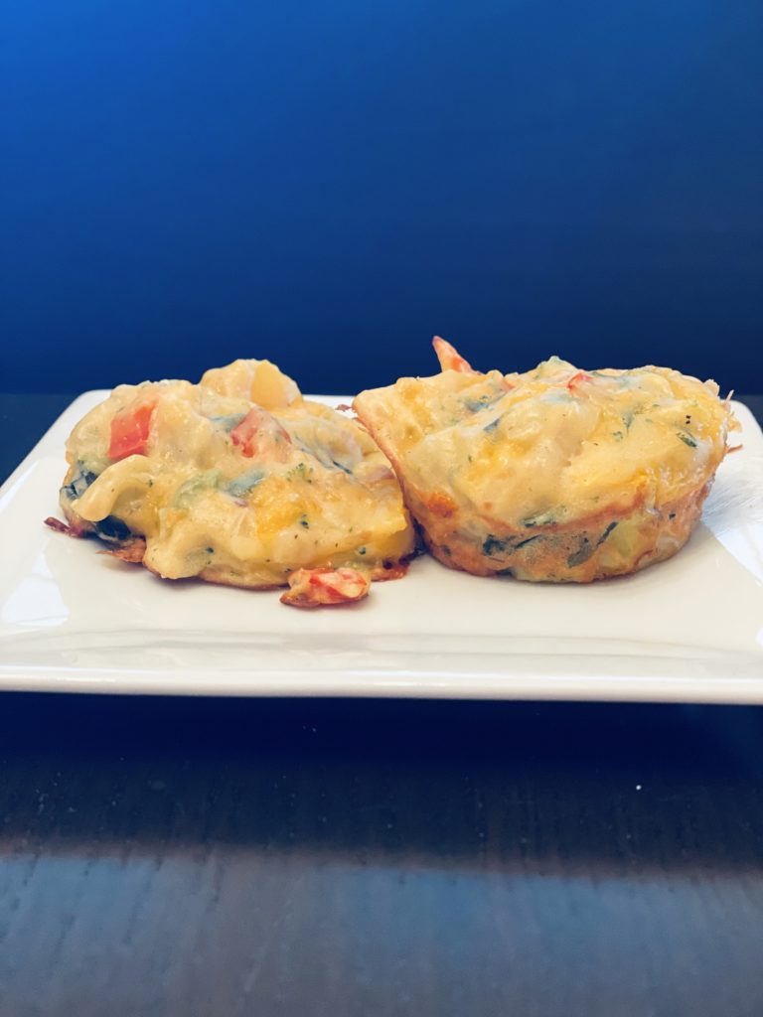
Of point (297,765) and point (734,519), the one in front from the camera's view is point (297,765).
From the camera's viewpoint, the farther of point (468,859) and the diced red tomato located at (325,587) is the diced red tomato located at (325,587).
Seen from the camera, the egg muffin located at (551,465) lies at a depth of 0.316 metres.
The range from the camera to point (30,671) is 0.285 metres.
